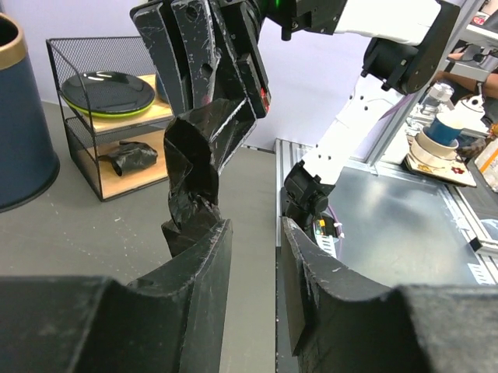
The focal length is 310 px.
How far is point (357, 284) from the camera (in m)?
0.072
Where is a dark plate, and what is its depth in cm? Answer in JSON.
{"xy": [117, 93], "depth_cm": 52.7}
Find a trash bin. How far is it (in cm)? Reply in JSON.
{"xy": [28, 157], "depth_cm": 52.4}
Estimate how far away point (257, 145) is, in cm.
92.5
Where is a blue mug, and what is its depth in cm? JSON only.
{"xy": [441, 134], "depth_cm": 89.2}
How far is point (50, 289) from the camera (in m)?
0.034
